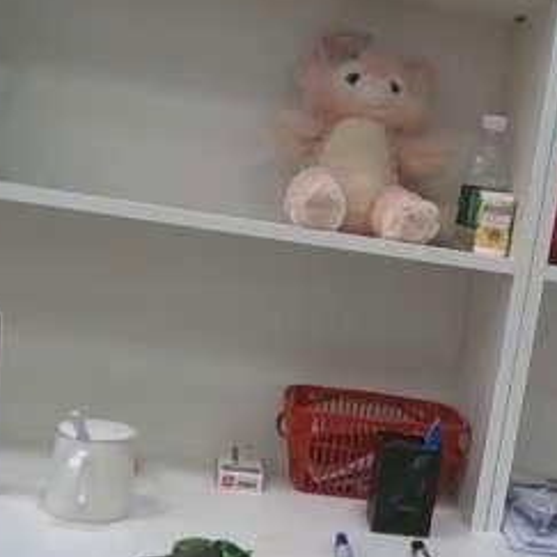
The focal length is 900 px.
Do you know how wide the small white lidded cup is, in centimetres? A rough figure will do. 9cm.
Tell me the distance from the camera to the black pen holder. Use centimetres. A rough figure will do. 107cm.
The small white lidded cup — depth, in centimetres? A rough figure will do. 95cm.
